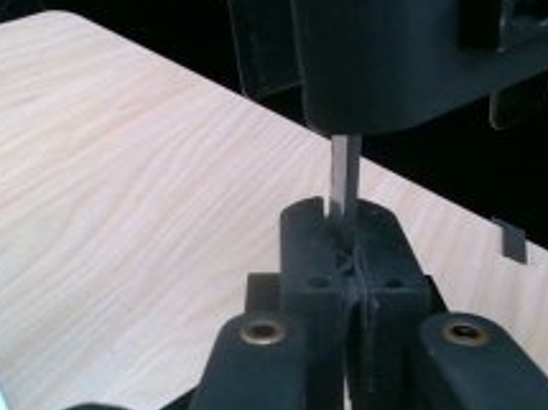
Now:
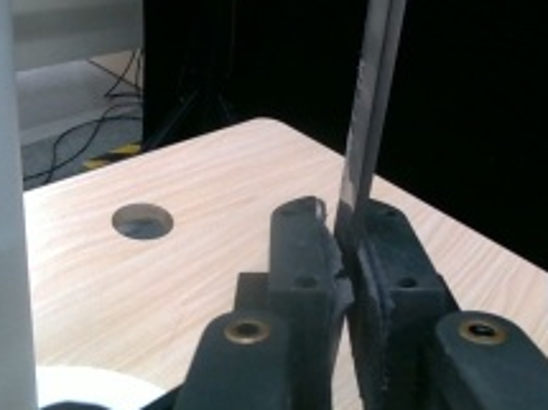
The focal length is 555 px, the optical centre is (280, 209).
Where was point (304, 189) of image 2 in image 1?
[98, 85]
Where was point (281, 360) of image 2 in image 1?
on the gripper
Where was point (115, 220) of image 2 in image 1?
out of view
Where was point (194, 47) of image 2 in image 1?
out of view
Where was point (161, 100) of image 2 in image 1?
out of view
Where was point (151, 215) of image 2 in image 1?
out of view
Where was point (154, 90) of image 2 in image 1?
out of view
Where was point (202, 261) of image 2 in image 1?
out of view
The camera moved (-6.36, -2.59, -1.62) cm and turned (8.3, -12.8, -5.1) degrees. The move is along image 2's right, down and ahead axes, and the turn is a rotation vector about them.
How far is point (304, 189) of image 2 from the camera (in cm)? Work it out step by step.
Same point in image 1: (98, 85)
Lens distortion: small
With the camera's turn undone = (98, 85) rotated by (-8.3, 12.8, 5.1) degrees = (238, 162)
Disparity in x = 238 − 304 = -66 px
Pixels from centre = 238 − 280 = -42 px
Depth = (focal length × move right − pixels from centre × move ahead) / disparity = (555 × (-6.36) − (-42) × (-1.62)) / (-66) = (-3529.8 − 68.04) / (-66) = -3597.84 / (-66) = 54.5 cm
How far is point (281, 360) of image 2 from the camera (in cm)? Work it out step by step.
Same point in image 1: it moves with the camera, so can't triangulate
Depth ≈ 6.7 cm
